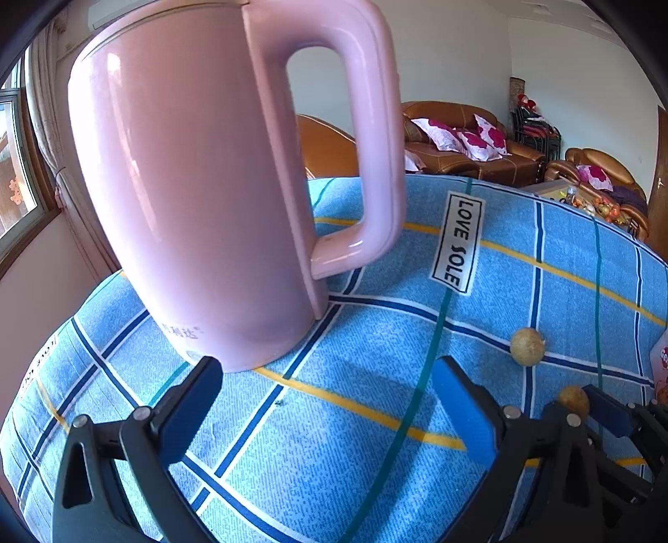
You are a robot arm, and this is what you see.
Which is closer to the camera if you compare point [472, 295] and point [348, 288]?
Point [472, 295].
Depth estimate for point [301, 341], please. Answer in millimetres.
About 177 millimetres.
At what distance from the camera does point [406, 119] appear in millimetres?
About 1787 millimetres.
How much farther away does point [185, 277] sit than point [456, 378] in millimetres?
About 24 millimetres.
Can you tell how far point [449, 259] is from the camera in millimetres?
About 193 millimetres.
What's the as-the-crow-flies distance from point [472, 295] to point [185, 277] in millimetres?
About 191 millimetres.
For the log: distance between point [406, 119] and point [456, 378] in millimetres?
About 2333 millimetres.
If you stretched a string from point [449, 259] straight to point [348, 288], how long would it be in millimetres?
About 88 millimetres.
